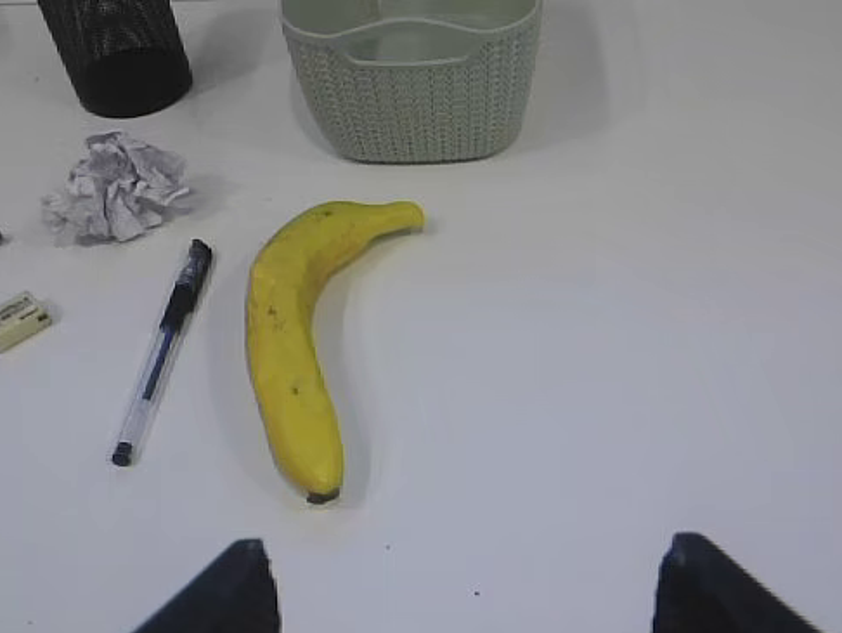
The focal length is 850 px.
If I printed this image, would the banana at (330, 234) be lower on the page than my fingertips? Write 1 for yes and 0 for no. 0.
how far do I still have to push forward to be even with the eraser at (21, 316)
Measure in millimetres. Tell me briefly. Looks like 331 millimetres.
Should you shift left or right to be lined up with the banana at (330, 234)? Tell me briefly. Left!
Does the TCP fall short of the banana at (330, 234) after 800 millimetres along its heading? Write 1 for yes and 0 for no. 0
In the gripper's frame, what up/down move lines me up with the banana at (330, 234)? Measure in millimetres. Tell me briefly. Move the gripper 43 millimetres down.
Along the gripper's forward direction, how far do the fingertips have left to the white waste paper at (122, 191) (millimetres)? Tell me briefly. About 395 millimetres.
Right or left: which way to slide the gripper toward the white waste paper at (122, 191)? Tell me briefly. Left, as far as I can tell.
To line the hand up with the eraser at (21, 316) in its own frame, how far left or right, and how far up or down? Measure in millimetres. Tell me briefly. The gripper should go 225 millimetres left and 81 millimetres down.
